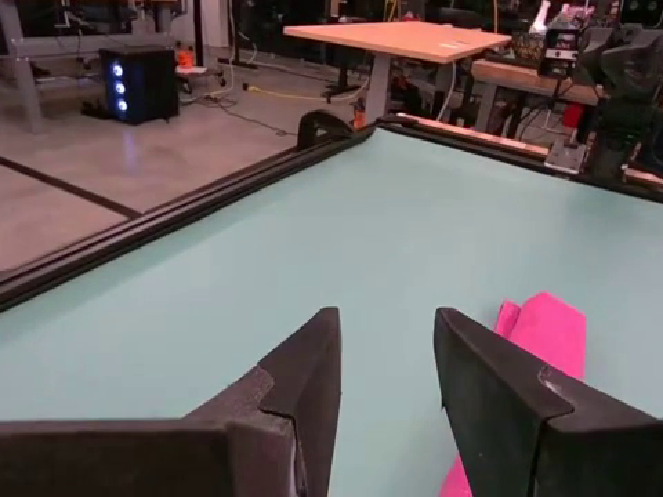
Prompt: I'm checking: pixel (18, 61) further than 2000 mm from the camera? Return a boolean.
Response: True

Prompt: Pixel (250, 116) from pixel (423, 432), distance? I need it in millimetres.
Response: 3446 mm.

Prompt: Which one is closer up, pixel (423, 432) or pixel (486, 454)?
Response: Pixel (486, 454).

Prompt: Which one's nearer, pixel (250, 116) or pixel (205, 138)?
Response: Pixel (205, 138).

Prompt: Measure pixel (18, 61) to pixel (486, 454), straight line. I need it in millimetres.
Response: 3401 mm.

Prompt: Please determine how far apart pixel (205, 138) and pixel (366, 478) are. I need it in millimetres.
Response: 3010 mm.

Prompt: From where this photo was taken, how far away is pixel (366, 478)? I need it in millimetres.
Response: 258 mm.

Prompt: Estimate depth: pixel (200, 460). I need it in millimetres.
Response: 36 mm.

